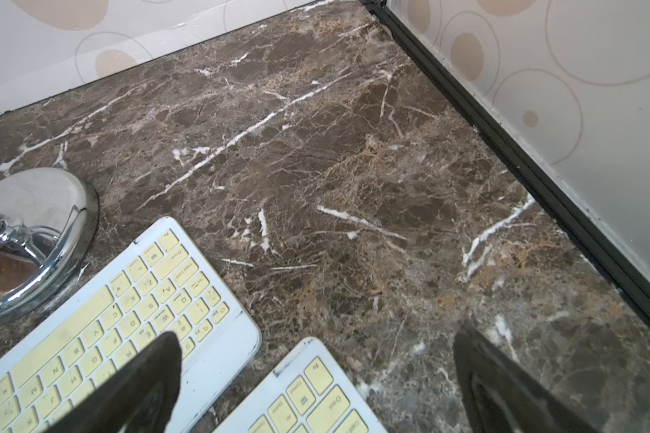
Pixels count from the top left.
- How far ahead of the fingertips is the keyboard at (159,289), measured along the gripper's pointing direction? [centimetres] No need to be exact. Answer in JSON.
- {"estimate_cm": 11}
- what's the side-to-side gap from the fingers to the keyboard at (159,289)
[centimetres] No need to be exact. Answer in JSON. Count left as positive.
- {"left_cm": 14}
